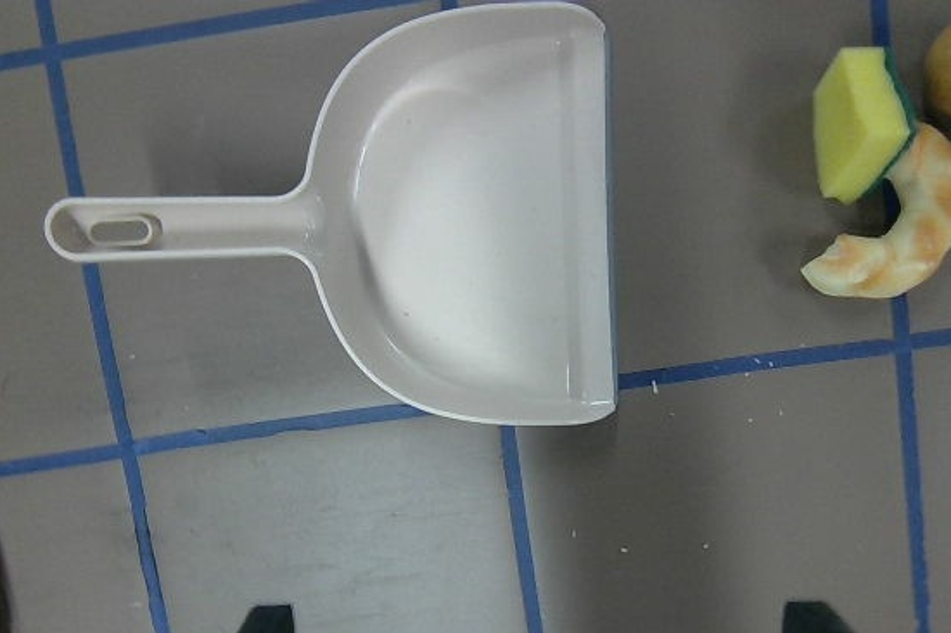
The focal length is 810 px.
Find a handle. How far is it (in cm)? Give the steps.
Position in the image: (177, 225)
Opposite edges: (45, 229), (318, 224)
Apparent span = sqrt((318 - 45)^2 + (229 - 224)^2) = 273 px
Real span: about 13.3 cm
Depth = focal length * real span / apparent span = 810 * 13.3 / 273 = 39.5 cm
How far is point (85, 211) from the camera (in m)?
0.403
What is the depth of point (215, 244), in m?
0.414
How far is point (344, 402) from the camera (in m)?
0.504
